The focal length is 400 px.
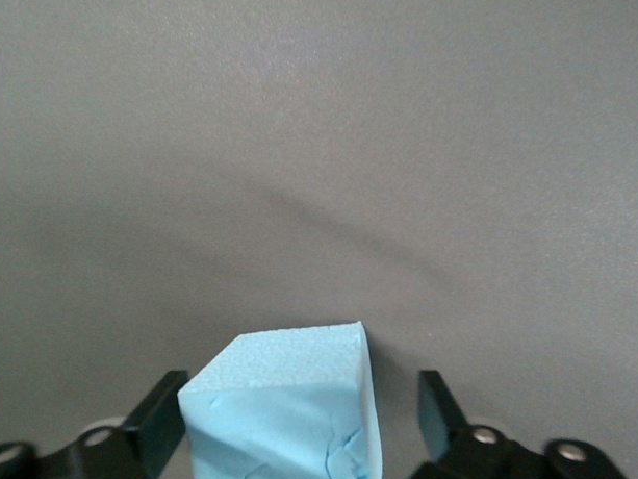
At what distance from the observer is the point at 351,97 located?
0.17 m

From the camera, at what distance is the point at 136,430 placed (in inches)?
4.52

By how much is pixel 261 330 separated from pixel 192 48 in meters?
0.13

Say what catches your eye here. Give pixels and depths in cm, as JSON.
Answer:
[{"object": "blue block", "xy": [282, 408], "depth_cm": 12.2}]

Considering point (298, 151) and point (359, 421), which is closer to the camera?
point (359, 421)

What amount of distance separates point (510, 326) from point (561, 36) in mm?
118

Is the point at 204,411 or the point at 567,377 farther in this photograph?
the point at 567,377

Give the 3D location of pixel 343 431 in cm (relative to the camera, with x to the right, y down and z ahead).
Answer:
(0.8, 5.8, 12.1)

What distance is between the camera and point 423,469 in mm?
86

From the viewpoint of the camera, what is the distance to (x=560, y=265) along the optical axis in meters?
0.16

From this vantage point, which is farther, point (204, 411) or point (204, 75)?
point (204, 75)

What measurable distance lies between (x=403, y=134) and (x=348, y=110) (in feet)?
0.08

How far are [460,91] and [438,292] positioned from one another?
0.275 feet

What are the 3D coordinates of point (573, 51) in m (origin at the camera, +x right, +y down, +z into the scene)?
(0.101, -0.074, 0.158)

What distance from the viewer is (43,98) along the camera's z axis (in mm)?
189

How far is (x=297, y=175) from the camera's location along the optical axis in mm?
175

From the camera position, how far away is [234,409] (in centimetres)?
12.4

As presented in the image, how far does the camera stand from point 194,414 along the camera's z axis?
127 mm
